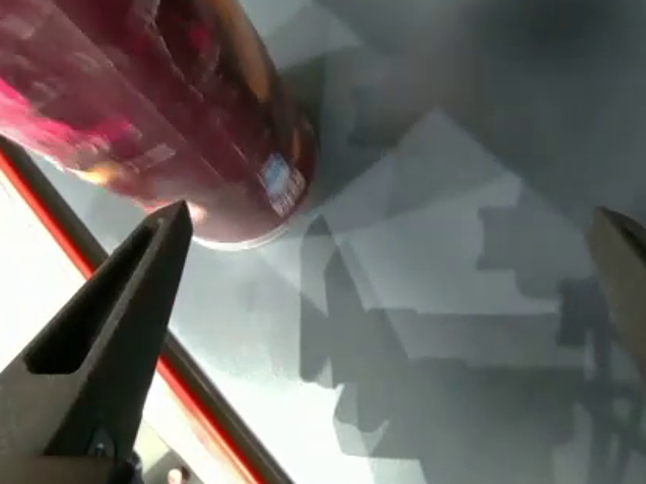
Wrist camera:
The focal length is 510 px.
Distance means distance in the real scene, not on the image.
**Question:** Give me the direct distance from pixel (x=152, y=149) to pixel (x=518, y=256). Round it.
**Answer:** approximately 14 cm

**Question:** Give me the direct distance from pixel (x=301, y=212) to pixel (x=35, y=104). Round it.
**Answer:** approximately 13 cm

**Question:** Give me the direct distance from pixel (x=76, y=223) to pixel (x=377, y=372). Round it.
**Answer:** approximately 15 cm

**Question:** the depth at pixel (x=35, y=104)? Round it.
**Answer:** approximately 10 cm

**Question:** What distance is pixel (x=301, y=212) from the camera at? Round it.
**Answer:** approximately 22 cm

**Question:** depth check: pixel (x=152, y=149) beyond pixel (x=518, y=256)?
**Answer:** nope

